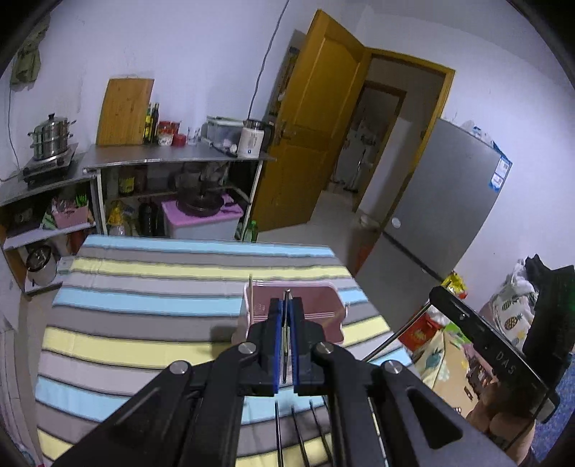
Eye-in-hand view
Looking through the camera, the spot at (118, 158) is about eight hundred three millimetres away.
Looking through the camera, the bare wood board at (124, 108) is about eight hundred sixty millimetres away.
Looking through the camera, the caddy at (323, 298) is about three hundred fifty millimetres away.
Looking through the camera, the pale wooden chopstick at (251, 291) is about two hundred eighty-six millimetres away.
